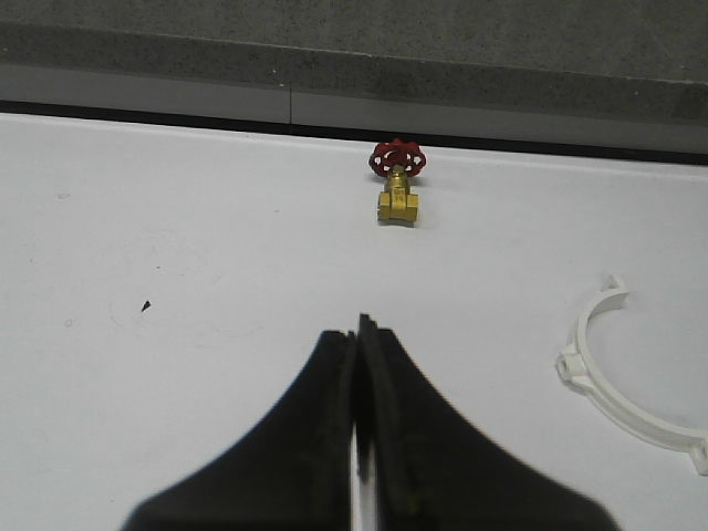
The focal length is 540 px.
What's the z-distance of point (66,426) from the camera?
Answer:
33.2 cm
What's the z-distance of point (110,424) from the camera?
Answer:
33.5 cm
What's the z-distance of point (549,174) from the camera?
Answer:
54.7 cm
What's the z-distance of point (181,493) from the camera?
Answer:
6.1 cm
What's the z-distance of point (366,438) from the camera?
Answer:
10.3 cm
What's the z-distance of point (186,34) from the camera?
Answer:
49.5 cm
